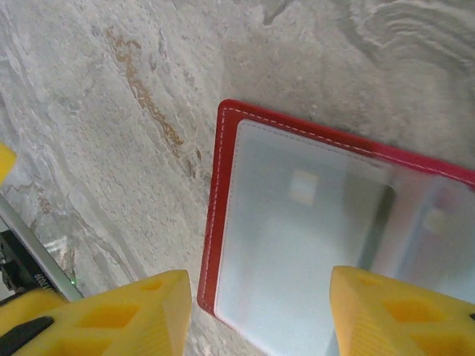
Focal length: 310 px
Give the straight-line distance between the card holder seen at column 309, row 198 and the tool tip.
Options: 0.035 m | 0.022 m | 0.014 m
0.035 m
